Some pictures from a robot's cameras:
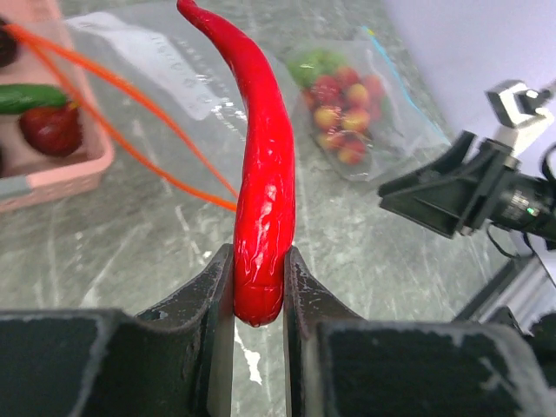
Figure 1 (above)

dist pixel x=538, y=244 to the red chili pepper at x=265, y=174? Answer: 78.6 cm.
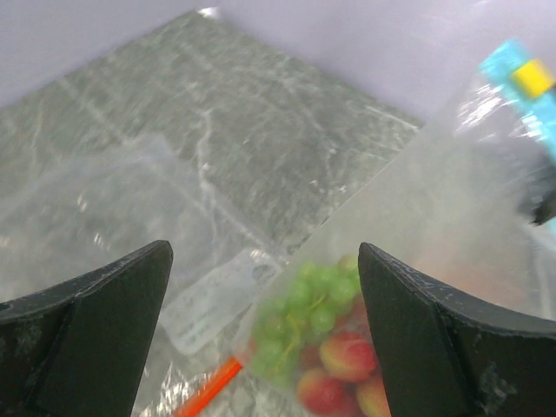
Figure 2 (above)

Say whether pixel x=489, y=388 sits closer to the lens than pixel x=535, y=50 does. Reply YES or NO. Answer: YES.
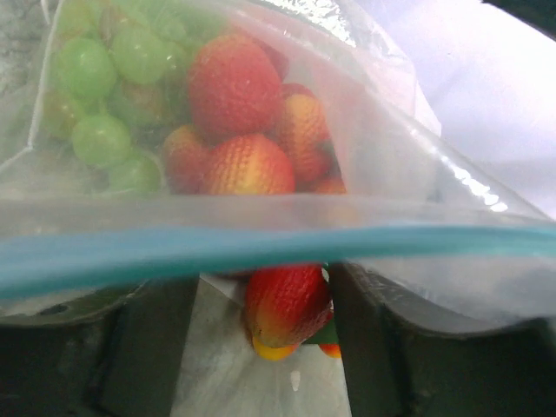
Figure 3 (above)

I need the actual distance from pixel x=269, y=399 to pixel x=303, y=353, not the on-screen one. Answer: 3.7 cm.
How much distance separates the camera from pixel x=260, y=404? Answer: 16.5 cm.
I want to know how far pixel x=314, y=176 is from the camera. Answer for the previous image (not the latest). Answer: 47.5 cm.
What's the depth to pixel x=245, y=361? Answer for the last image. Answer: 16.5 cm.
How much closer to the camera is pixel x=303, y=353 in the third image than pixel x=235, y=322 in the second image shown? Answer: 13.3 cm.
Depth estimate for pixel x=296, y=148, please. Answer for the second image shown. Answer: 50.2 cm.
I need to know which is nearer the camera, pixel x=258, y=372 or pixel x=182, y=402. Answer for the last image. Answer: Pixel x=182, y=402.
